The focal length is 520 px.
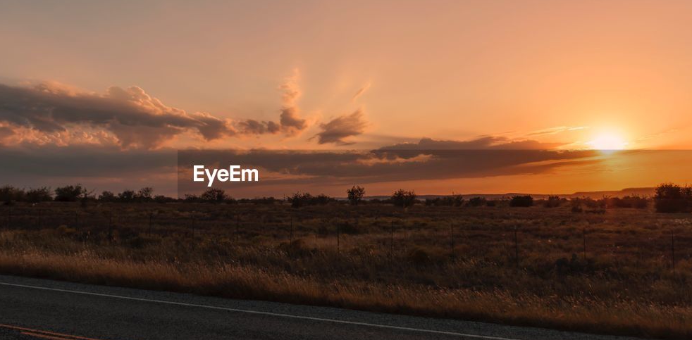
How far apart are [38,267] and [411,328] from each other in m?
12.1

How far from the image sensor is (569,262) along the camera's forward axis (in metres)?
21.7

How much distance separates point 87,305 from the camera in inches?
438

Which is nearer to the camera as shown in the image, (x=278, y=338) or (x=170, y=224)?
(x=278, y=338)

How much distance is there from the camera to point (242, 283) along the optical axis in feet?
44.9

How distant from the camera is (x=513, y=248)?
1093 inches

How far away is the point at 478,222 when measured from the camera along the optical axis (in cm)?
4897

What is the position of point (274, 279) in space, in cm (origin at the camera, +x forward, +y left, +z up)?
(1449, 201, -308)

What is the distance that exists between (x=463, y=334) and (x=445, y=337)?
556 mm

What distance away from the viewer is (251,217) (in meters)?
56.6

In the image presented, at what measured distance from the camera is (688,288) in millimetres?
16434

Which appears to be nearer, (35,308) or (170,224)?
(35,308)

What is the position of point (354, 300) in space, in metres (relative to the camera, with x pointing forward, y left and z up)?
(12.48, -0.18, -3.12)

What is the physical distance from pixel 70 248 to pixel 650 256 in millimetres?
26490

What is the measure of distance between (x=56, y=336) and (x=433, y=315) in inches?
298

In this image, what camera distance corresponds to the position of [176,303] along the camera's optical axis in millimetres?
11758

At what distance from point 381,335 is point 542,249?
21220 millimetres

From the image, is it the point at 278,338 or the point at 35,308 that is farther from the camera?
the point at 35,308

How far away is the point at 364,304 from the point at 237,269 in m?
4.74

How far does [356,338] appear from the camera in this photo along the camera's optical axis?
30.0 ft

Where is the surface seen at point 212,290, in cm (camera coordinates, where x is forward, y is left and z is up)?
(1349, 351, -317)

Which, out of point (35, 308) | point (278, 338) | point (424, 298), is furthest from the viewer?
point (424, 298)

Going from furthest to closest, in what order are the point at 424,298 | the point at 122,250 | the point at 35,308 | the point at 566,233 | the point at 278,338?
1. the point at 566,233
2. the point at 122,250
3. the point at 424,298
4. the point at 35,308
5. the point at 278,338
